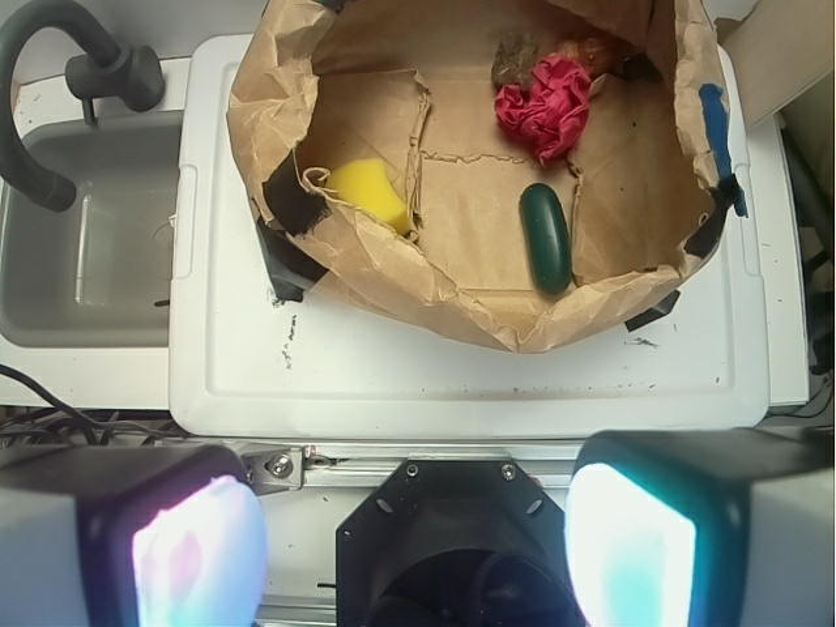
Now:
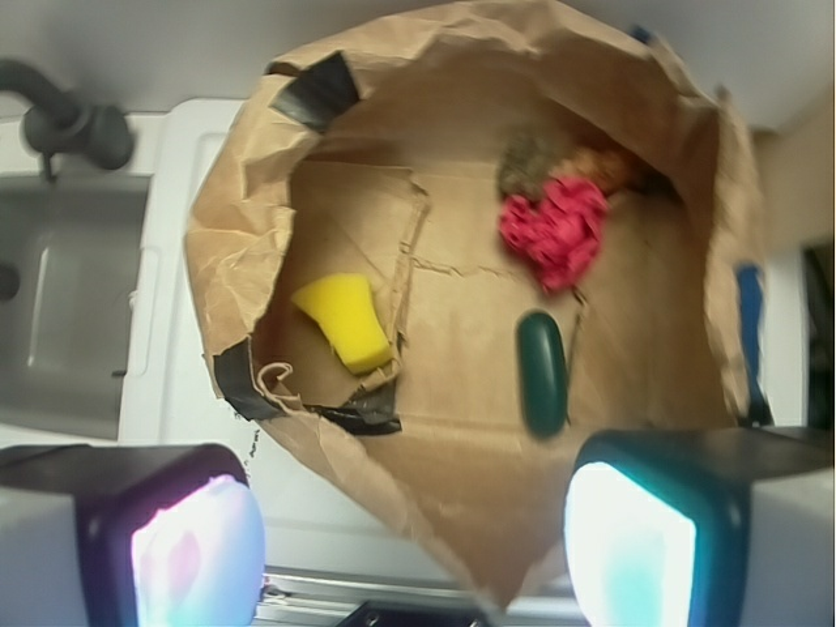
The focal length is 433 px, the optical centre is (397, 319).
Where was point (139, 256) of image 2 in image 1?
[177, 178]
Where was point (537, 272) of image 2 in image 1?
[534, 151]
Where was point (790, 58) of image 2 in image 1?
out of view
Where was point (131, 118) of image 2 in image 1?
[161, 62]
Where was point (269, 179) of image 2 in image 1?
[296, 55]
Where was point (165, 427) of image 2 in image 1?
[211, 322]
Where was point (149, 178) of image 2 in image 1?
[182, 111]
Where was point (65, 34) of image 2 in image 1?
out of view
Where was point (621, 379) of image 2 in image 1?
[620, 243]
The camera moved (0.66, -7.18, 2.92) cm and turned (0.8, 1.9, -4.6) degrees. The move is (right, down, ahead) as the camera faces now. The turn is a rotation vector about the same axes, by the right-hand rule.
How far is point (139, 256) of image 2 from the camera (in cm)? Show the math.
Match in image 1: (177, 178)
Lens distortion: small
With the camera's turn undone = (177, 178) rotated by (-0.8, -1.9, 4.6) degrees = (172, 164)
Shift in y = 164 − 256 = -92 px
Pixels from centre = 164 − 319 = -155 px
Depth = (focal length × move down − pixels from centre × move ahead) / shift = (433 × (-7.18) − (-155) × 2.92) / (-92) = (-3108.94 − (-452.6)) / (-92) = -2656.34 / (-92) = 28.9 cm
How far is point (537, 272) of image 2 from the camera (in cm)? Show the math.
Match in image 1: (534, 151)
Lens distortion: small
With the camera's turn undone = (534, 151) rotated by (-0.8, -1.9, 4.6) degrees = (530, 170)
Shift in y = 170 − 272 = -102 px
Pixels from centre = 170 − 319 = -149 px
Depth = (focal length × move down − pixels from centre × move ahead) / shift = (433 × (-7.18) − (-149) × 2.92) / (-102) = (-3108.94 − (-435.08)) / (-102) = -2673.86 / (-102) = 26.2 cm
